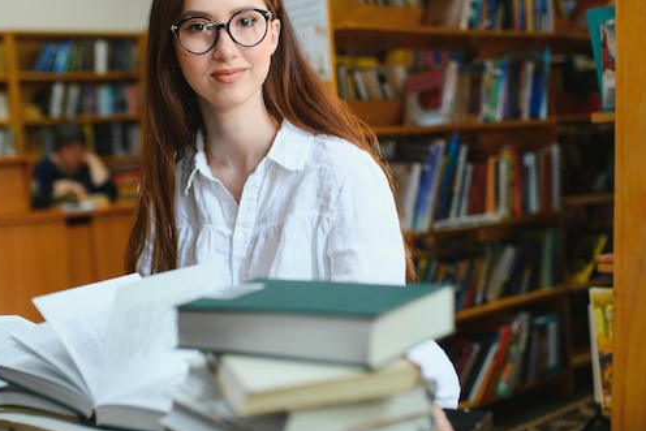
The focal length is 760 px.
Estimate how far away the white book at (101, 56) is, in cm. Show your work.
Edges: (101, 38), (101, 73)
Actual size ≈ 27.5 cm
Size in pixels = 73 - 38 = 35 px
Depth = focal length * actual size / size in pixels = 760 * 27.5 / 35 = 597.1 cm
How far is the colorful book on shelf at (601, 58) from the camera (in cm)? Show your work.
Edges: (603, 6), (603, 110)
Actual size ≈ 23.8 cm
Size in pixels = 110 - 6 = 104 px
Depth = focal length * actual size / size in pixels = 760 * 23.8 / 104 = 173.9 cm
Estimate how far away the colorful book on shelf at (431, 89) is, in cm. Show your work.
Edges: (431, 68), (431, 126)
Actual size ≈ 23.2 cm
Size in pixels = 126 - 68 = 58 px
Depth = focal length * actual size / size in pixels = 760 * 23.2 / 58 = 304.0 cm
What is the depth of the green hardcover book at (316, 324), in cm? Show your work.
Edges: (176, 320), (454, 327)
Actual size ≈ 22.1 cm
Size in pixels = sqrt((454 - 176)^2 + (327 - 320)^2) = 278 px
Depth = focal length * actual size / size in pixels = 760 * 22.1 / 278 = 60.4 cm
